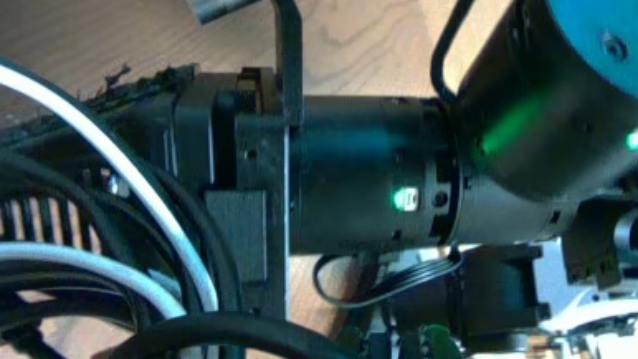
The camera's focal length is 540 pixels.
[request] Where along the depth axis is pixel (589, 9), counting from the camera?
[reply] Looks like 111 mm.
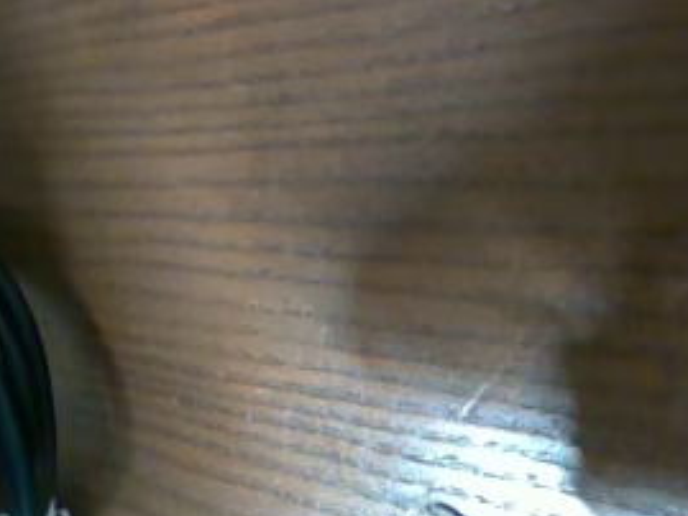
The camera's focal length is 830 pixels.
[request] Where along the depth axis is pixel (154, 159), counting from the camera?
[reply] Looks like 138 mm.
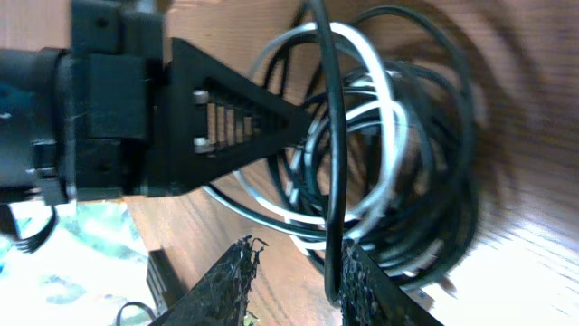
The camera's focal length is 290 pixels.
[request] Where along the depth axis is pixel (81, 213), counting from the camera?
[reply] Looks like 758 mm.
